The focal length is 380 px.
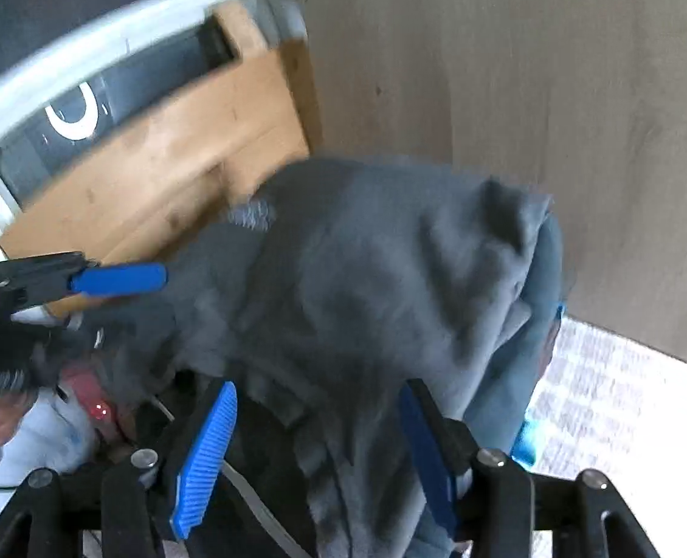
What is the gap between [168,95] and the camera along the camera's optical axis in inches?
14.75

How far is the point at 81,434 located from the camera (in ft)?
1.077

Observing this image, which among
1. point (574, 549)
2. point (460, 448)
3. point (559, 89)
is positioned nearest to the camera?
point (574, 549)

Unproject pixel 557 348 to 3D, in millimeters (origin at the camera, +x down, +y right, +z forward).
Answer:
(64, 205, 313)

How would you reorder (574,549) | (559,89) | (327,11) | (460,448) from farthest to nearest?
1. (327,11)
2. (559,89)
3. (460,448)
4. (574,549)

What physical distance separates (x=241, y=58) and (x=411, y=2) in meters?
0.223

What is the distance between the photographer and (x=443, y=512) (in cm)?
7.0

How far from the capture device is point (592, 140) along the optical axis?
0.236 m

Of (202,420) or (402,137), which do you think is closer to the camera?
(202,420)

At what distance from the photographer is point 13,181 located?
0.293 meters

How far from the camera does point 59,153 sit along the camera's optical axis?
12.59 inches

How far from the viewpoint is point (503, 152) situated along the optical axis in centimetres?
29.9

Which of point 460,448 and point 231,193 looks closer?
point 460,448

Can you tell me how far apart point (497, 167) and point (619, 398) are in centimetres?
23.8

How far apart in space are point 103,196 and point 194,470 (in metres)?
0.352

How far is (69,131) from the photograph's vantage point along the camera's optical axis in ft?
1.045

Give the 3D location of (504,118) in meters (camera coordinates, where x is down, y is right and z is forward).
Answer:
(-0.137, 0.140, 0.280)

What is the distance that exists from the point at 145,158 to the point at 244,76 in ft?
0.512

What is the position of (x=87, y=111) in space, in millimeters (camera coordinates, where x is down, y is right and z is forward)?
(-196, -287, 325)

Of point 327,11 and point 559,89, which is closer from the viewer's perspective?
point 559,89

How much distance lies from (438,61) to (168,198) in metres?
0.309

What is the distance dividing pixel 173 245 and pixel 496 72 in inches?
14.49

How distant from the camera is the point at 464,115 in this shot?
0.998ft
